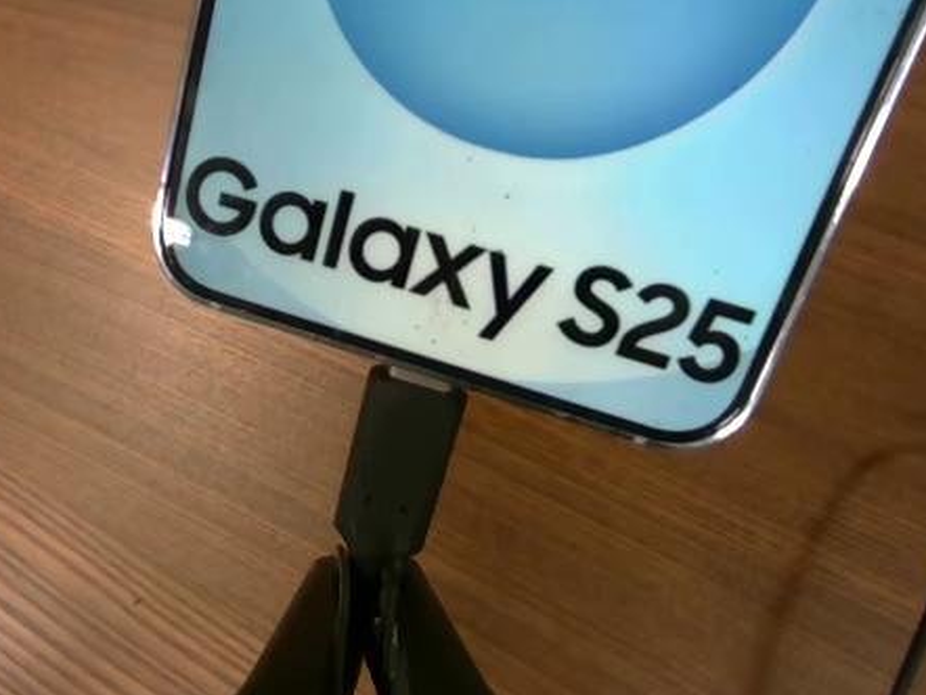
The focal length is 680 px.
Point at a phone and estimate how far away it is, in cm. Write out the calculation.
Position in the image: (516, 162)
Endpoints: (158, 205), (845, 205)
Apparent size = 845 - 158 = 687 px
Actual size ≈ 7.2 cm
Depth = focal length · actual size / apparent size = 680 · 7.2 / 687 = 7.1 cm
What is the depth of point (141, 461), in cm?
32.4
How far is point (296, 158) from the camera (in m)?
0.07
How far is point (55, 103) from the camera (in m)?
0.40
